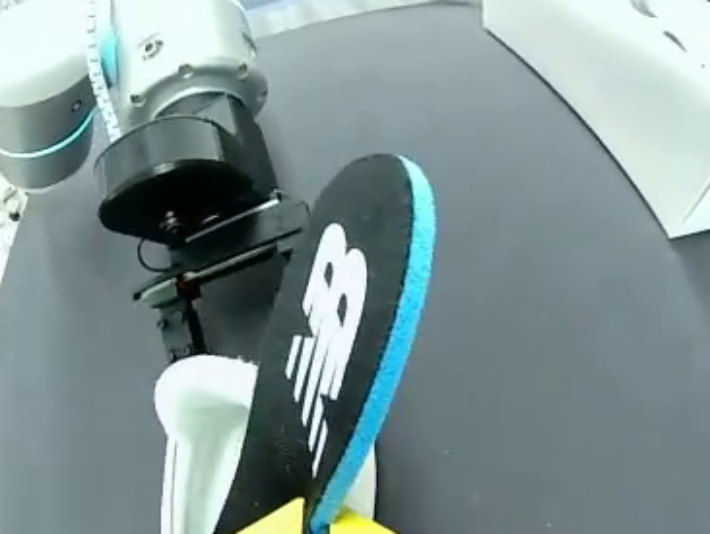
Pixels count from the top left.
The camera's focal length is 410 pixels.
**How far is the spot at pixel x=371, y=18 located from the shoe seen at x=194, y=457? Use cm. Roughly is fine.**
59 cm

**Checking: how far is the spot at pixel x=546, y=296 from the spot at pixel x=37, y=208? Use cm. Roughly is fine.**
58 cm

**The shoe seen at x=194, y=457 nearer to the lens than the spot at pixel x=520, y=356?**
yes

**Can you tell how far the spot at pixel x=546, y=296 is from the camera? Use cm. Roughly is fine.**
26 cm

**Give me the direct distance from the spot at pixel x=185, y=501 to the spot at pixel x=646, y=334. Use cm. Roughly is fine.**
30 cm

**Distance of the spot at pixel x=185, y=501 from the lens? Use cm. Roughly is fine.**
14 cm

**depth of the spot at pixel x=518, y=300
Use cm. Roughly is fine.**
26 cm

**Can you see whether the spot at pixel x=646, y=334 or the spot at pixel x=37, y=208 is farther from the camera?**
the spot at pixel x=37, y=208

